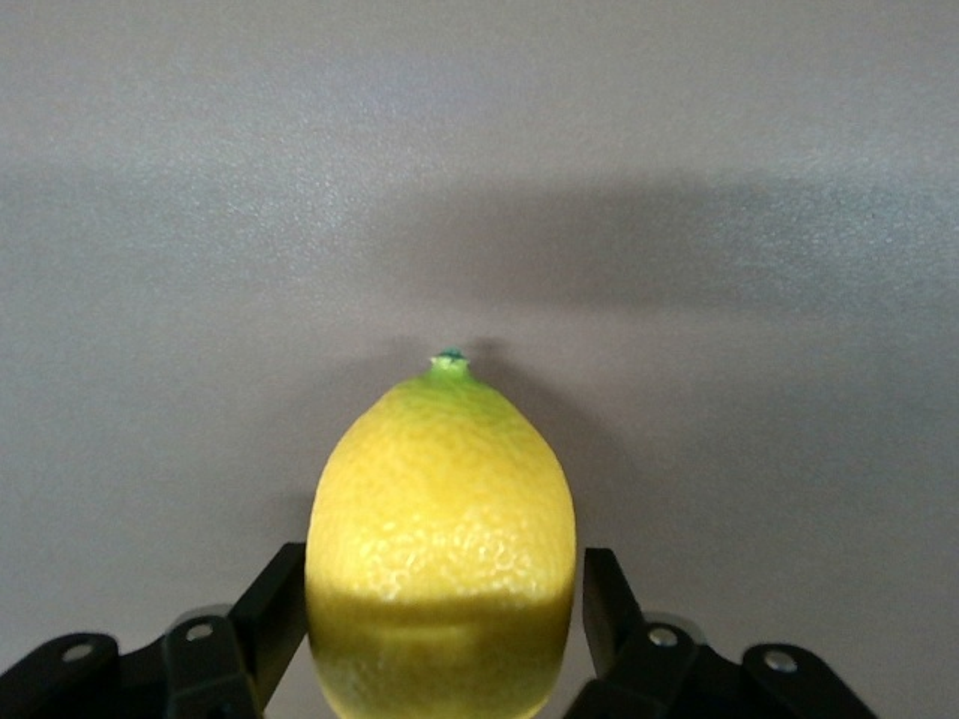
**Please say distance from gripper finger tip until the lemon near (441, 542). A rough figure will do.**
Approximately 6 centimeters.

